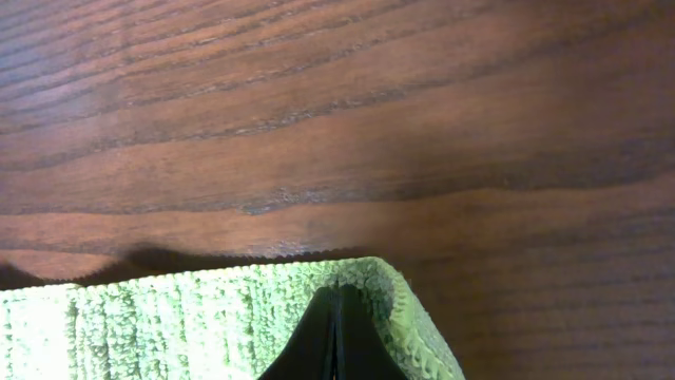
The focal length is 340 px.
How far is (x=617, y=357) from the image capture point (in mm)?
81

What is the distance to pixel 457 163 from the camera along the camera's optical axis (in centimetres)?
9.4

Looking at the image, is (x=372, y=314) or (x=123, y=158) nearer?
(x=372, y=314)

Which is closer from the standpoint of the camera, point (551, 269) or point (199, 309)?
point (551, 269)

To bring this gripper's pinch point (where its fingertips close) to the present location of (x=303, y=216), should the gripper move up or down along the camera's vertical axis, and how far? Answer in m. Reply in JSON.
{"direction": "up", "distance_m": 0.026}

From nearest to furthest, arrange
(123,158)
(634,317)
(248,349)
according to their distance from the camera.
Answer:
(634,317)
(248,349)
(123,158)

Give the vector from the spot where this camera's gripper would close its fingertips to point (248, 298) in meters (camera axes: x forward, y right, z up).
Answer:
(0.009, -0.026, 0.002)

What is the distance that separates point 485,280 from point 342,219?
0.042m

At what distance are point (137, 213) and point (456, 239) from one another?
0.107m

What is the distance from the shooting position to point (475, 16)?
0.097 metres

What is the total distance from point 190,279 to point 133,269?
0.093 feet

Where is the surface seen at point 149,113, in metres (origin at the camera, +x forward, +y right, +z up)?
(0.124, -0.068, 0.027)

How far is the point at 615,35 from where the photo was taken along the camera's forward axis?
0.087m

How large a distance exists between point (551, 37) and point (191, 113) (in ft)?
0.370

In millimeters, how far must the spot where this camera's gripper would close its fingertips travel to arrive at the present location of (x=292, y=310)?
13

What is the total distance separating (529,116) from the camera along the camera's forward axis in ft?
0.297

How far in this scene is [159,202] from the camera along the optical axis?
11.9 centimetres

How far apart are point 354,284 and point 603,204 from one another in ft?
0.218

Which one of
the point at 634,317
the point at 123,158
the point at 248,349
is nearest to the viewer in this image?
the point at 634,317

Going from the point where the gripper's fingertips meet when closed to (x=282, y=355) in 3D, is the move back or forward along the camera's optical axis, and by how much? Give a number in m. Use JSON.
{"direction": "back", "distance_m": 0.036}

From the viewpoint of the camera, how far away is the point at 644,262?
81 mm

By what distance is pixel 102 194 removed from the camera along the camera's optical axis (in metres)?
0.126

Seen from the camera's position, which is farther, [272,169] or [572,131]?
[272,169]

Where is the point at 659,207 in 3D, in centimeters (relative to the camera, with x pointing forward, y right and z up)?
(8.1, 7.8, -0.5)

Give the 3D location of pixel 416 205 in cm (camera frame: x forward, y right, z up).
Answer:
(9.6, 2.3, -0.5)

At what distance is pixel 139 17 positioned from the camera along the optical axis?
130 millimetres

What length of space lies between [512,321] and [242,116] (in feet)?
0.326
